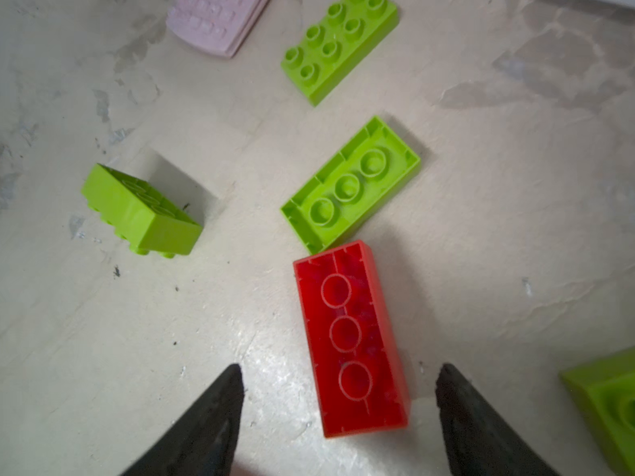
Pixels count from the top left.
1. How far ahead, along the approach direction, is the red block at (x=354, y=354) from the gripper fingers?
1.2 cm.
2. What's the forward offset of the green lego at (x=147, y=221) from the fingertips along the tool axis?
6.4 cm.
3. Up or down, and how much, to bring the fingers in line with the green lego at (x=147, y=221) in the wrist camera picture?
3.0 cm up.
4. Q: in the gripper frame, how should the end effector translate to align with the red block at (x=354, y=354)?
0.6 cm to the right / 0.1 cm up.
5. If I wanted my jaws lined up with the green lego at (x=147, y=221), how far would I slide sideways?
9.6 cm to the left.
